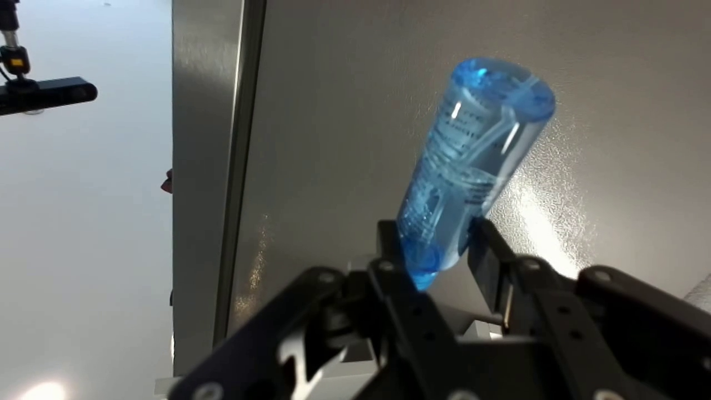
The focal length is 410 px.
Q: how far away is the blue bottle at x=463, y=161 from the camera in this shot
A: 0.13m
Q: quick q: the spot at pixel x=279, y=283 under 0.4m from the cam? Return a boolean.
A: False
Q: please estimate depth for the spot at pixel x=606, y=66
A: 0.38m
Q: What's the z-distance of the spot at pixel x=134, y=60 from the camera?
A: 2.90m
Q: Pick the farther one: the spot at pixel x=120, y=117 or the spot at pixel x=512, y=55.
A: The spot at pixel x=120, y=117
Q: Which of the two, the spot at pixel x=163, y=248 or the spot at pixel x=40, y=56, is further from the camera?
A: The spot at pixel x=40, y=56
Q: Please give distance of the blue bottle at x=463, y=161 from the spot at pixel x=134, y=60.
A: 3.36m
